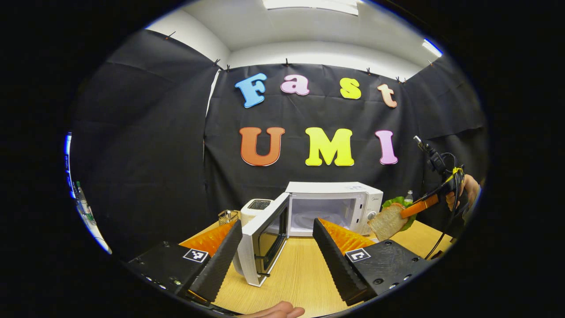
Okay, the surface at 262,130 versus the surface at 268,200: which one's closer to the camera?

The surface at 268,200

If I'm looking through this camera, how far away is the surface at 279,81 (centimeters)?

95.2cm

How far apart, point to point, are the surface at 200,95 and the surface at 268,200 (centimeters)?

91.7cm

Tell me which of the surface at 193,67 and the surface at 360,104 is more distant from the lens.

The surface at 360,104

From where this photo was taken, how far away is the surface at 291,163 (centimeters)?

91.0cm

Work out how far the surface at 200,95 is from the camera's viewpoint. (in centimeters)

78.9cm

